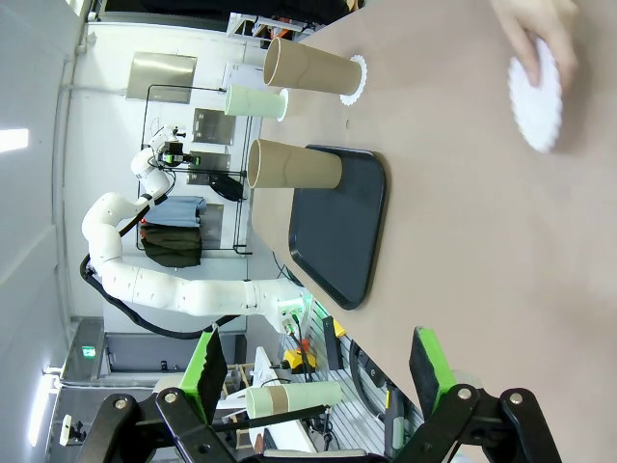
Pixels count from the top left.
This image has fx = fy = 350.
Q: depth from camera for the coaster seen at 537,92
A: 0.248 meters
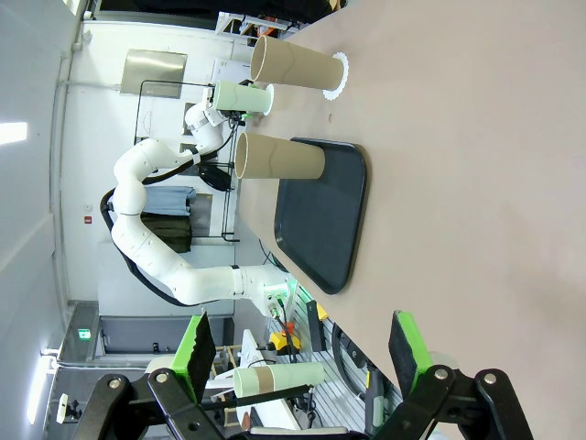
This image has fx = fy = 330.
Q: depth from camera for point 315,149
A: 0.615 meters
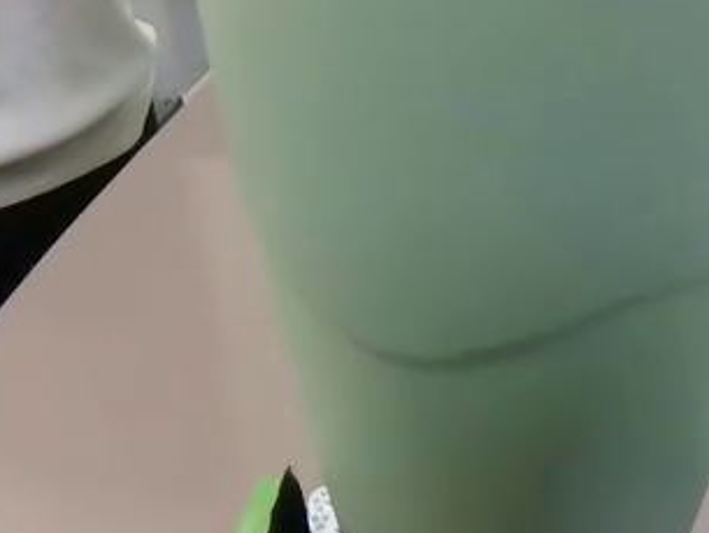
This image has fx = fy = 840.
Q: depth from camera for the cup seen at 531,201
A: 0.075 meters
